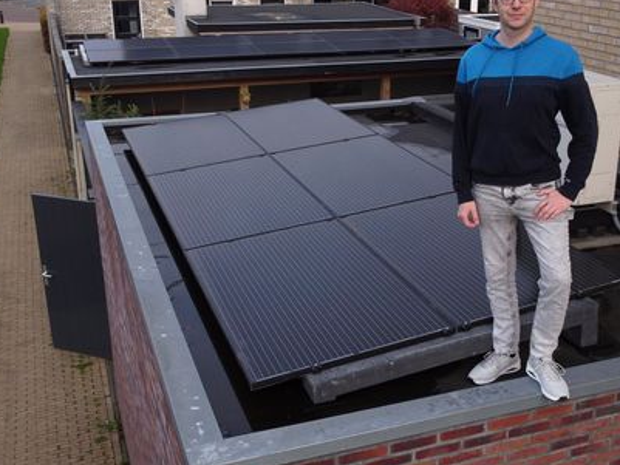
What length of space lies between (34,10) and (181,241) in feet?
194

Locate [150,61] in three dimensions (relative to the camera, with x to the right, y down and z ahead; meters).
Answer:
(-2.70, -2.93, 14.39)

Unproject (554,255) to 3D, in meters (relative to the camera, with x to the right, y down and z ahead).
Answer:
(1.27, 0.12, 4.25)

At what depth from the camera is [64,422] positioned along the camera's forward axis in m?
11.3

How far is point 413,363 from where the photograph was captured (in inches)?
177

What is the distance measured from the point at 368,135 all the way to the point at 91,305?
5237mm

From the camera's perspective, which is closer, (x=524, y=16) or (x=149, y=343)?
(x=524, y=16)

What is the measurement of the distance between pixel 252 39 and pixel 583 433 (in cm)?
1348

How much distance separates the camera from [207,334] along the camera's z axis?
5227mm

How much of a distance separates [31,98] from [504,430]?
103 ft

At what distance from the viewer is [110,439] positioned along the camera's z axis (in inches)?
429

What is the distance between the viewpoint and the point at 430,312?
4695 mm

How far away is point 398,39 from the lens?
56.1 feet

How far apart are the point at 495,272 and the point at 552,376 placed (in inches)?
24.7

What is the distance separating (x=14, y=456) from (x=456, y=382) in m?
7.70

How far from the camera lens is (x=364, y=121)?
10.3 metres

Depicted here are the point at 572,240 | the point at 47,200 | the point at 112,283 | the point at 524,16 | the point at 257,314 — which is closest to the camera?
the point at 524,16

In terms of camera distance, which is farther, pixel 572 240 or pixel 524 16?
pixel 572 240

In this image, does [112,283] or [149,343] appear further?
[112,283]

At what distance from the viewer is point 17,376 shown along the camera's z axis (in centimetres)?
1262

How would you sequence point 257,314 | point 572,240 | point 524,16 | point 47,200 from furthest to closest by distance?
point 47,200
point 572,240
point 257,314
point 524,16

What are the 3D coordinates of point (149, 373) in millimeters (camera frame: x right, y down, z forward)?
(-996, 876, 5243)

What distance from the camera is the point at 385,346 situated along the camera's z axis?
4412 millimetres
